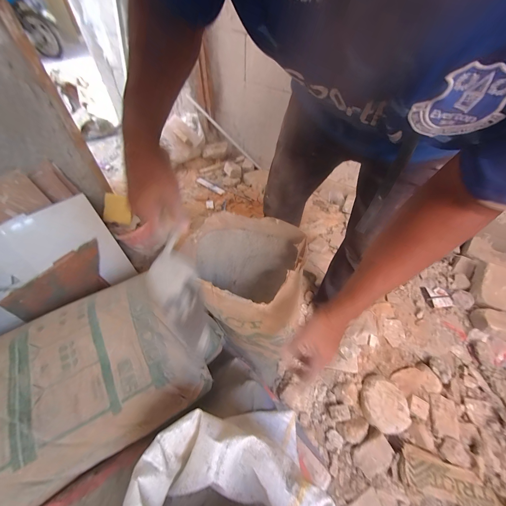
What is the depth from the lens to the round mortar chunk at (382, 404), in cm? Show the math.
Edges: (384, 379), (384, 434)
Real size across the view ≈ 19.0 cm
Apparent size = 434 - 379 = 55 px
Focal length ≈ 240 px
Depth = focal length * real size / apparent size = 240 * 19.0 / 55 = 82.9 cm
